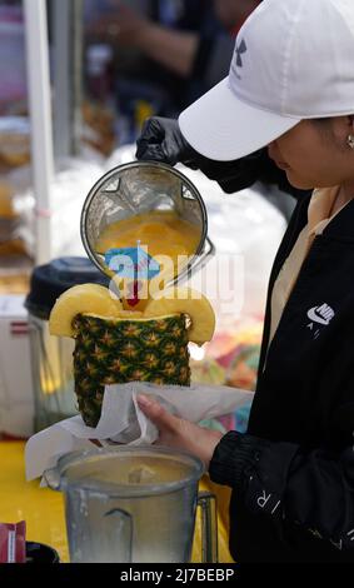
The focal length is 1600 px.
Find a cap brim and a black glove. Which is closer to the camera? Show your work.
Cap brim: pixel (229, 125), depth ≈ 172.9 cm
Black glove: pixel (220, 172), depth ≈ 212.5 cm
Compare the depths: 172.9 < 212.5
Closer to the camera: cap brim
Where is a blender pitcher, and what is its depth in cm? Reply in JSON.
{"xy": [134, 506], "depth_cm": 158.3}
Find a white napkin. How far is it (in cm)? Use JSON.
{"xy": [128, 419], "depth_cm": 178.2}
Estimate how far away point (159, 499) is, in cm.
159.0
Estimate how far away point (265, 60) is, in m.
1.679
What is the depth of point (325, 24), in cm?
165.4
